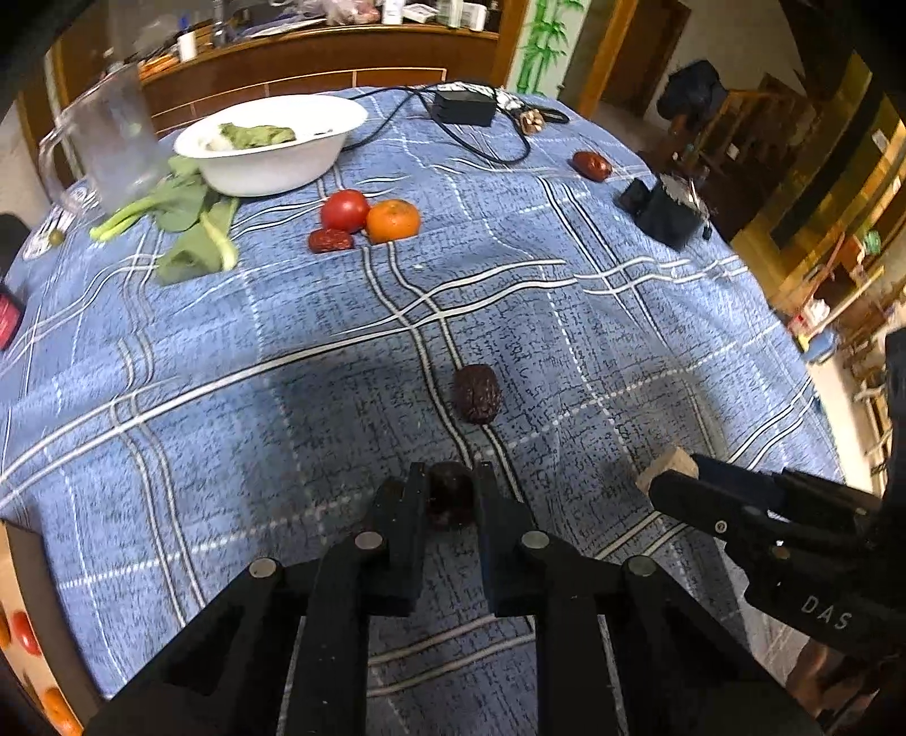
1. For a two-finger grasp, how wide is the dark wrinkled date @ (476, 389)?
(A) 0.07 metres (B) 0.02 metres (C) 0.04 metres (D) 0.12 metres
B
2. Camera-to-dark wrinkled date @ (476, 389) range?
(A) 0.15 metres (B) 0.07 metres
A
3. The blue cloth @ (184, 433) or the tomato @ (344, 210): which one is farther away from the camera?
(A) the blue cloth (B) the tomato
B
